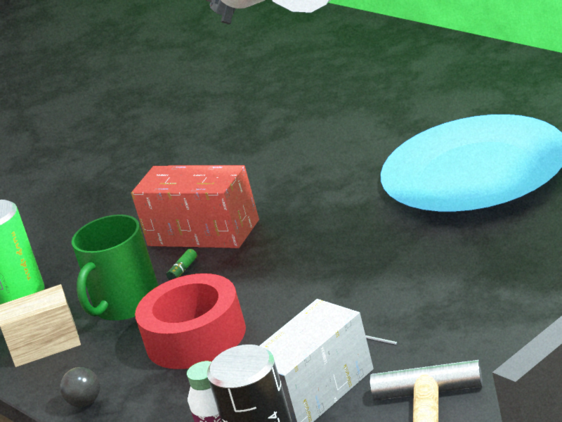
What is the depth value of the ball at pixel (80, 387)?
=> 1.76 m
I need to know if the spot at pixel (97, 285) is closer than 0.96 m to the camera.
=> no
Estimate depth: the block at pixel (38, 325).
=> 1.87 m
